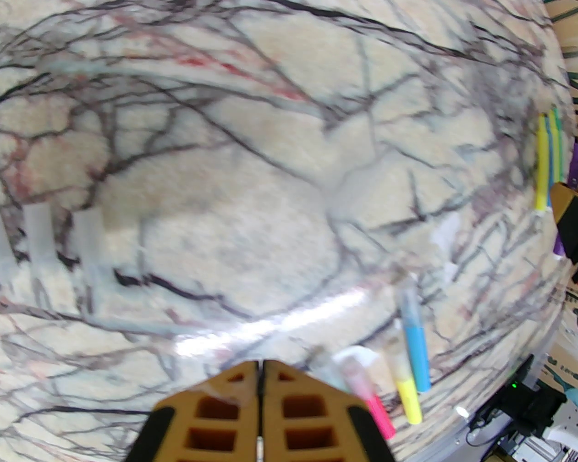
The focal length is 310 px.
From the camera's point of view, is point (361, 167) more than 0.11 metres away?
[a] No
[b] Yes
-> [b]
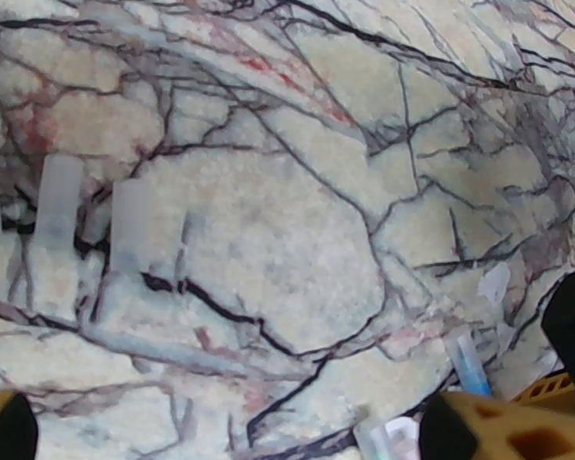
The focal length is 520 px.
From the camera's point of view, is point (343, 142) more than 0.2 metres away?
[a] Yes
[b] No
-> [a]
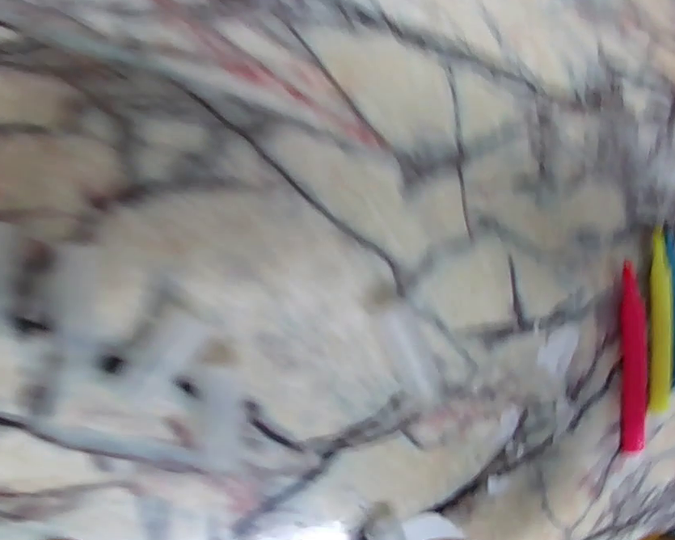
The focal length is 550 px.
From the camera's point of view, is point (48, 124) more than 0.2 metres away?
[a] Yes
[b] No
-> [b]
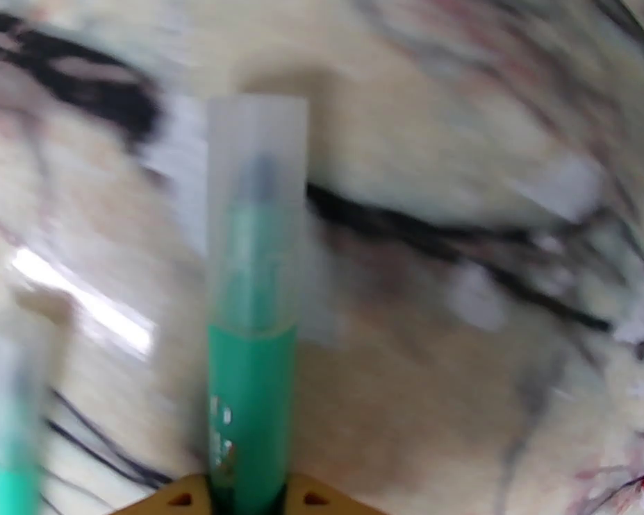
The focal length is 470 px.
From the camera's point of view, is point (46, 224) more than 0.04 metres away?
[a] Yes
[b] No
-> [a]
